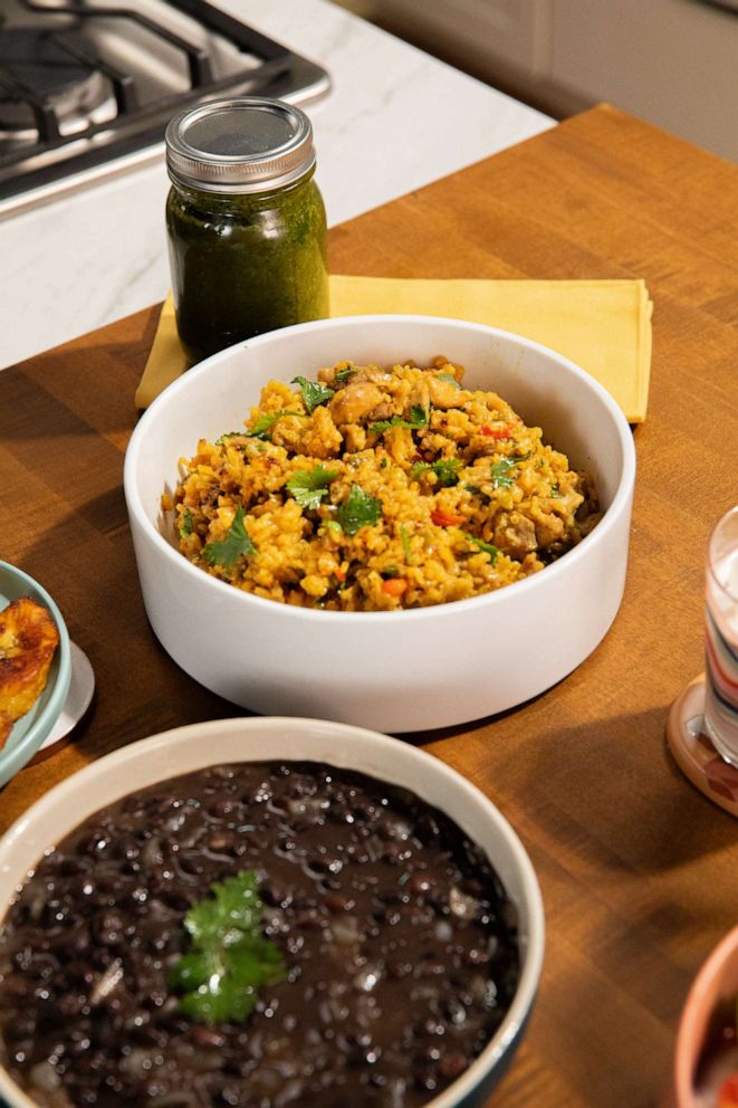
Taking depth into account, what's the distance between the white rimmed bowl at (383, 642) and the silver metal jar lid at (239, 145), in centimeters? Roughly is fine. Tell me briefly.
Around 29 cm.
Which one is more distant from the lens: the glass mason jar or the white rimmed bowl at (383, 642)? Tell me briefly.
The glass mason jar, it's more distant.
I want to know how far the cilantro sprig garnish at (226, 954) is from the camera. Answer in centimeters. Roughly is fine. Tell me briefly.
The cilantro sprig garnish at (226, 954) sits about 83 cm away.
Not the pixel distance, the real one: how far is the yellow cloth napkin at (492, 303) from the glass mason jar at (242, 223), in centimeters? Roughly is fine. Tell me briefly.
They're about 19 cm apart.
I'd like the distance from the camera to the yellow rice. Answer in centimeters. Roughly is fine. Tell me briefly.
Close to 99 cm.
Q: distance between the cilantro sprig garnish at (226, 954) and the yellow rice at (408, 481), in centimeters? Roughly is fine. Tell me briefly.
Estimated: 26 cm.
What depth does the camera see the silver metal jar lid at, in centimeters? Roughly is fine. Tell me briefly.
It's 106 cm away.
